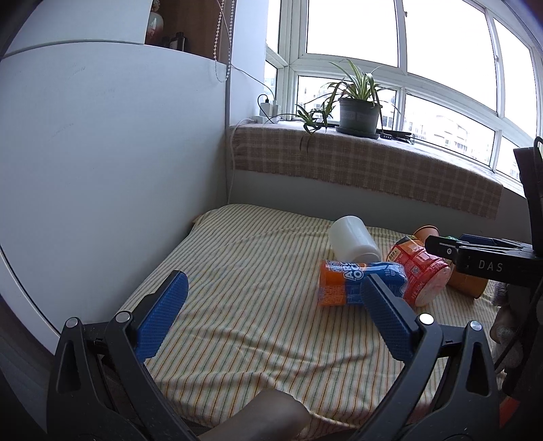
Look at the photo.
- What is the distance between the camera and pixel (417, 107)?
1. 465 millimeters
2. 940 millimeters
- 2. 940 millimeters
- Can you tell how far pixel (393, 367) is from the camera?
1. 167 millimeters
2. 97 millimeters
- 1. 167 millimeters
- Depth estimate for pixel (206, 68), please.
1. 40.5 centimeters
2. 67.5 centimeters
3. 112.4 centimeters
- 1. 40.5 centimeters
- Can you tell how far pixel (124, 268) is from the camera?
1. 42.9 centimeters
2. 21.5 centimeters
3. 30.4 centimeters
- 3. 30.4 centimeters
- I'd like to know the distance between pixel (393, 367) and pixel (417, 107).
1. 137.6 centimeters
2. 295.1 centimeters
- 1. 137.6 centimeters
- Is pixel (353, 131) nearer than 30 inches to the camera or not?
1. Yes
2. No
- 1. Yes
